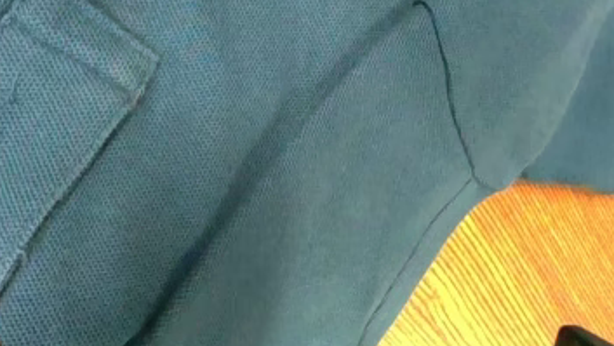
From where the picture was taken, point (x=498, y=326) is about 25 cm away.
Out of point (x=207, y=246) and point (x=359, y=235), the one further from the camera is point (x=359, y=235).
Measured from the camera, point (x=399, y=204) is 19 cm away.
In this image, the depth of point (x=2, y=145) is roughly 12 cm.
